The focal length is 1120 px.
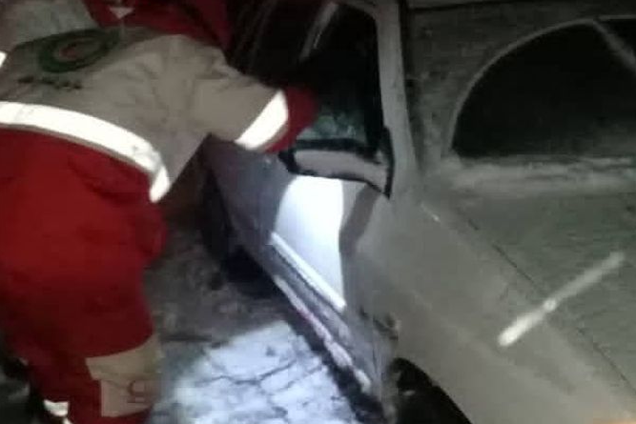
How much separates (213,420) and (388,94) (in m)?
1.40

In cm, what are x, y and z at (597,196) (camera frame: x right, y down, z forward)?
(75, -4, 306)

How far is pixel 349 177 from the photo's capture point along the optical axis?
322 cm

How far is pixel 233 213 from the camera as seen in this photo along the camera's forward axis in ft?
16.1

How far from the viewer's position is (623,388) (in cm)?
232

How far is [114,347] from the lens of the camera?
3.07 metres

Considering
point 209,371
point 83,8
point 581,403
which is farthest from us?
point 209,371

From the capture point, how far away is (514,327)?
2.56 meters

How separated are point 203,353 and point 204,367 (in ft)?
0.41

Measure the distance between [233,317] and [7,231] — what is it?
6.81 feet

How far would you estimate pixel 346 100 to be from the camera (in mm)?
3380

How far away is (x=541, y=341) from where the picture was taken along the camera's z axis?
2483 mm

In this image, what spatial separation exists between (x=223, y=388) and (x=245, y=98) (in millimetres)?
1623

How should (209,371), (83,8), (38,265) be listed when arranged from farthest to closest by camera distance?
(209,371), (83,8), (38,265)

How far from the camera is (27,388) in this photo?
169 inches

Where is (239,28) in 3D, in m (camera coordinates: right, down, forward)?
(-0.36, -0.84, 5.13)

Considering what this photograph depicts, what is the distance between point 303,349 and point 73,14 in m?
1.65

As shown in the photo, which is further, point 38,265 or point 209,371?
point 209,371

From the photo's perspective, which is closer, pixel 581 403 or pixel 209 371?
pixel 581 403

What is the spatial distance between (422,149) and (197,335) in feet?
6.21

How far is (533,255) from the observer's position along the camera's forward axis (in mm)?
2724

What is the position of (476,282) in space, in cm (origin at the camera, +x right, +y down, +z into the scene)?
(38, 17, 270)

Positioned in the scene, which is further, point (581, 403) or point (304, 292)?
point (304, 292)
